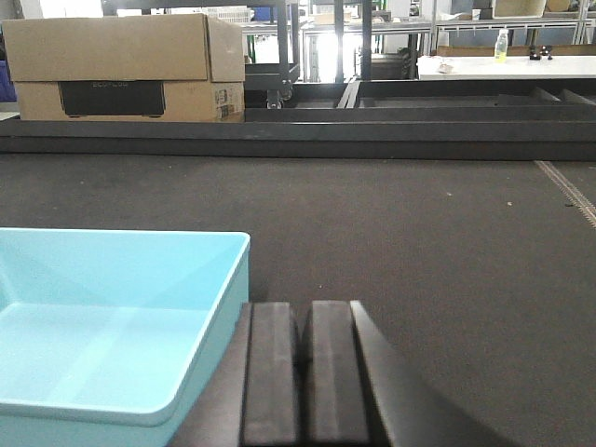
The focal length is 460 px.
Operator: Which is closer to the camera if you compare pixel 155,154 and pixel 230,182?
Robot: Pixel 230,182, I think.
Operator: Give me the range from the camera to pixel 587,259.
Robot: 59.2 centimetres, roughly.
Operator: Work out how far pixel 216,322 is from the camera's viewpoint.
Robot: Roughly 38.3 centimetres.
Operator: what is distance of pixel 301,194 to the camera
Robot: Around 82.1 centimetres.
Operator: depth of pixel 210,276
Robot: That's 51.5 centimetres.
Operator: How far does pixel 174,107 lie from the point of view of this shot?
Robot: Depth: 101.5 centimetres.
Operator: Give me the direct distance from pixel 216,322 to pixel 301,194.
Robot: Just about 46.1 centimetres.
